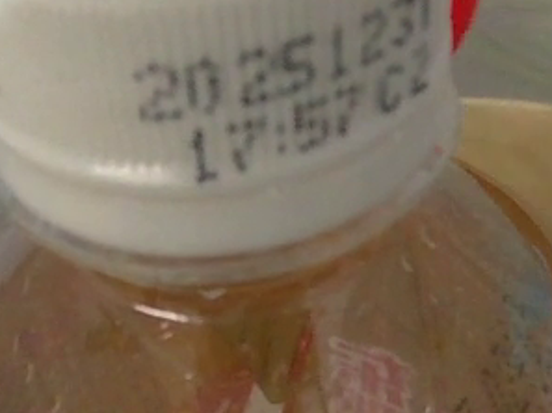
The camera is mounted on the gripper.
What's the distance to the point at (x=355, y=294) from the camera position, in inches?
Close to 2.8 inches.
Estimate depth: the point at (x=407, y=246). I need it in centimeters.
7.6 centimeters or so.
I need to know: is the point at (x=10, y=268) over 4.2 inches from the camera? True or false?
False.
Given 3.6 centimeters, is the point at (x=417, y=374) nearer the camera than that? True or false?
False.
